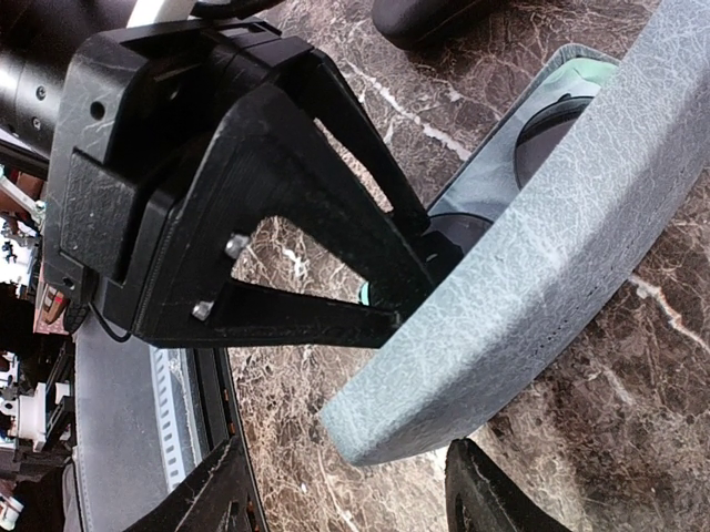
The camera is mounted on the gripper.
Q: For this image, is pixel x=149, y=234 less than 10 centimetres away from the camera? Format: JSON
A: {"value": true}
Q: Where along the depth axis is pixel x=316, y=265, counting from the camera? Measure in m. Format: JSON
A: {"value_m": 0.222}
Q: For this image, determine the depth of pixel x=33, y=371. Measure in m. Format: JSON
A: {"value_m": 1.950}
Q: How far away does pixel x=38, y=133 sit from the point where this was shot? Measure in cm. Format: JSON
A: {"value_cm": 7.5}
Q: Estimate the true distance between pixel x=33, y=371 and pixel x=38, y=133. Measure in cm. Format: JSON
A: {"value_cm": 289.2}
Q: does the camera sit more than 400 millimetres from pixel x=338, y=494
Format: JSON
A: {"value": false}
